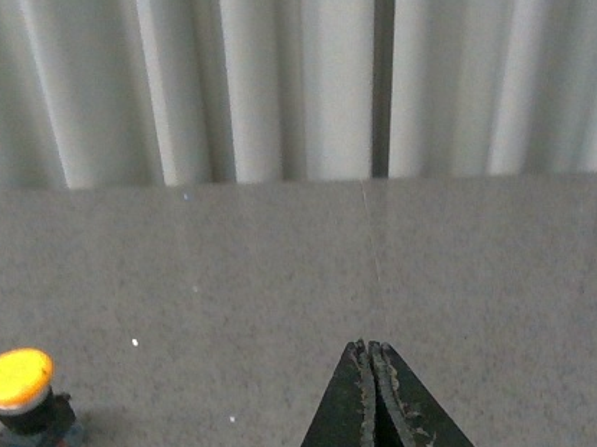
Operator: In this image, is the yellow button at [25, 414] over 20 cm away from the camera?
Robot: yes
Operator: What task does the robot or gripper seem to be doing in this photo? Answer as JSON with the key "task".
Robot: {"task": "possibly approaching an object on the surface to press or grasp it"}
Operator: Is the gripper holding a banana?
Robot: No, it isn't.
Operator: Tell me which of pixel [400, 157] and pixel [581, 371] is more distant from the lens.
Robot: pixel [400, 157]
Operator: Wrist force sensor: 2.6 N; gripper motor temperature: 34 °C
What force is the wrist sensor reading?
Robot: 2.6 N
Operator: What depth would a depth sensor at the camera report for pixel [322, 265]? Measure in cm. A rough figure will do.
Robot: 52 cm
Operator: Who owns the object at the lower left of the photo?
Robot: The photo can't show who owns it.
